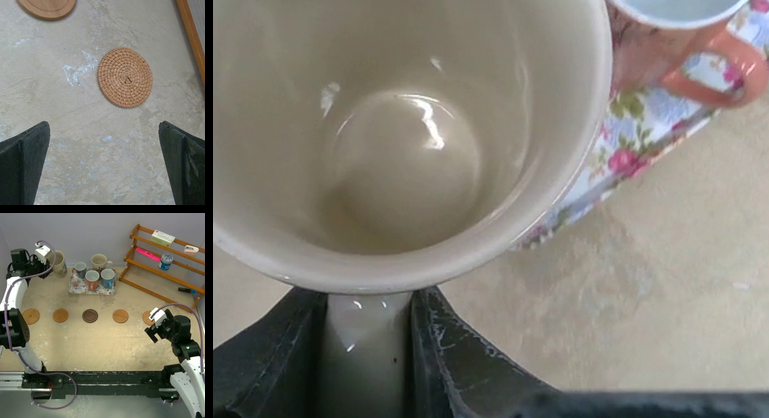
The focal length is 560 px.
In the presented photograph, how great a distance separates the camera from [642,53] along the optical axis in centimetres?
32.2

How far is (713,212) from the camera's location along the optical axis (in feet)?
1.234

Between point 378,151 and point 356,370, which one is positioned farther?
point 378,151

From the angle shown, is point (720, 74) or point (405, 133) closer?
point (405, 133)

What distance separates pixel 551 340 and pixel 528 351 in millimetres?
16

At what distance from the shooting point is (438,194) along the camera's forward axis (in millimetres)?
168

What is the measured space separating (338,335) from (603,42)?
0.078m

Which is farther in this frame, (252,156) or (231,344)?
(252,156)

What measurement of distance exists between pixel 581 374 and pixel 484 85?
0.242 m

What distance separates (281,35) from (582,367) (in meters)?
0.278

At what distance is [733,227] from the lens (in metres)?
0.374

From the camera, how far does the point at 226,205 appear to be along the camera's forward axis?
0.105 metres

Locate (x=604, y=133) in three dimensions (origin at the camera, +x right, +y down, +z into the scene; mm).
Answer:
(73, -50, 383)

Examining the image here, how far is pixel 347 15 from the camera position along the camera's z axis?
14.7cm

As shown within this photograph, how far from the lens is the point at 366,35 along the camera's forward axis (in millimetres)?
154

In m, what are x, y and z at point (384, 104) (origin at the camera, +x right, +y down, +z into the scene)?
(-0.033, -0.032, 0.170)

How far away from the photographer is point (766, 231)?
0.374m

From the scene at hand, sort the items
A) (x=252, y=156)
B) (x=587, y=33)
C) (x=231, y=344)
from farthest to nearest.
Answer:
1. (x=252, y=156)
2. (x=587, y=33)
3. (x=231, y=344)

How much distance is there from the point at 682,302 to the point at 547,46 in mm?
273

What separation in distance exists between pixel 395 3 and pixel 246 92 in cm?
4.7

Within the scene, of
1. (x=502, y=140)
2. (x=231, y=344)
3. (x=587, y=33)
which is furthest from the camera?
(x=502, y=140)

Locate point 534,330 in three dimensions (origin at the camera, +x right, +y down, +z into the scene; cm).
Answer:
(2.5, 7.4, 35.6)

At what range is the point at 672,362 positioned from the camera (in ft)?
1.162
